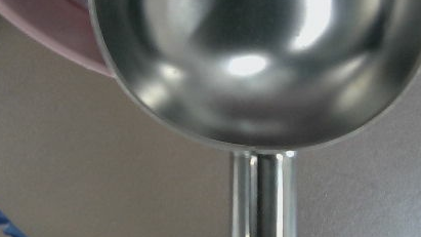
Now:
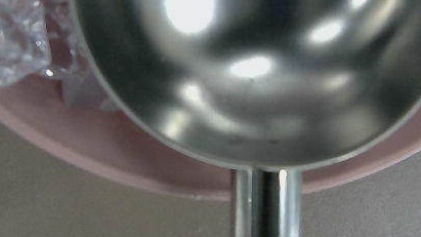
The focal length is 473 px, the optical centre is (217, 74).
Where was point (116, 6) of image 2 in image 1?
moved
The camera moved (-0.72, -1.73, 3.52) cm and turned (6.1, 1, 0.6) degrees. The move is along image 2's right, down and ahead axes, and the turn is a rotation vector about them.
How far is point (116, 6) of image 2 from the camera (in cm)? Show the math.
In image 1: it moved, so can't triangulate
Estimated depth ≈ 12.2 cm
